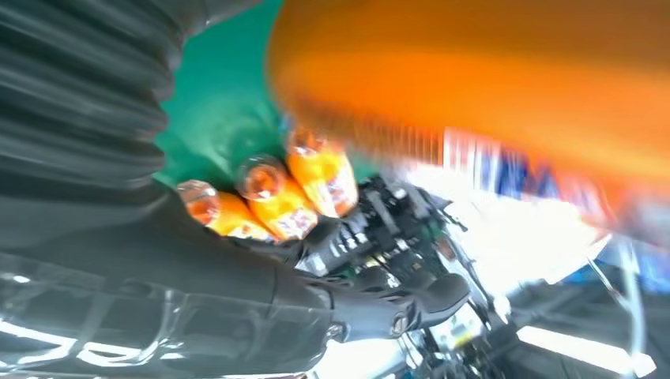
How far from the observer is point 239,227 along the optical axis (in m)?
0.48

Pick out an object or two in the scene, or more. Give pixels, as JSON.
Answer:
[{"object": "orange bottle", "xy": [490, 79]}]

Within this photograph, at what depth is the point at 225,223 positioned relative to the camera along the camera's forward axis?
448 mm
